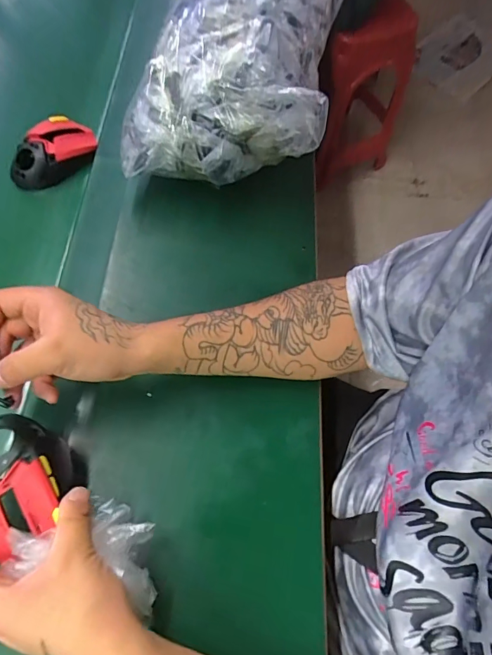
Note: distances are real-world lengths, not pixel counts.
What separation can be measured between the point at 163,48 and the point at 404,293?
347 millimetres

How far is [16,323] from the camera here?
1.108 ft

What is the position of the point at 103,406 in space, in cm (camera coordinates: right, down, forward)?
(-14.3, 8.0, 41.1)

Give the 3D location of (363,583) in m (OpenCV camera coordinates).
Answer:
(0.108, 0.236, 0.373)

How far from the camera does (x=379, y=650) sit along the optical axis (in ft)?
1.143

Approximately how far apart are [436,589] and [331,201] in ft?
4.110

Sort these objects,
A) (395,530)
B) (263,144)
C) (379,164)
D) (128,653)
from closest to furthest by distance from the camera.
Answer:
(128,653), (395,530), (263,144), (379,164)

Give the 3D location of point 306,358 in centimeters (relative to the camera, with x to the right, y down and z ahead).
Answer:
(5.9, 3.1, 40.5)

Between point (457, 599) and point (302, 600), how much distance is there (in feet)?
0.400

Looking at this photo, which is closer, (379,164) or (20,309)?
(20,309)

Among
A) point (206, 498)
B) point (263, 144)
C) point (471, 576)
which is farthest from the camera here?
point (263, 144)

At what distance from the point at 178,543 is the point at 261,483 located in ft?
0.310

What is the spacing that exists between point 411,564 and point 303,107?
16.41 inches

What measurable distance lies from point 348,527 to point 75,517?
25.4 centimetres

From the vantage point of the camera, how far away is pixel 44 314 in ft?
1.065

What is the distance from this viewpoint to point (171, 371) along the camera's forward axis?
38.3cm

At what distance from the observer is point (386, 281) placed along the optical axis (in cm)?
38.4

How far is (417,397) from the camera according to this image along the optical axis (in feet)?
1.222

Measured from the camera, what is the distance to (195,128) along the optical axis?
44.5cm

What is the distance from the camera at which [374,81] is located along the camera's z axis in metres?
1.189

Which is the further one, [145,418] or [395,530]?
[145,418]

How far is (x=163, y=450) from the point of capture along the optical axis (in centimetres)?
39.9

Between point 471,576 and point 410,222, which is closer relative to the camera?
point 471,576
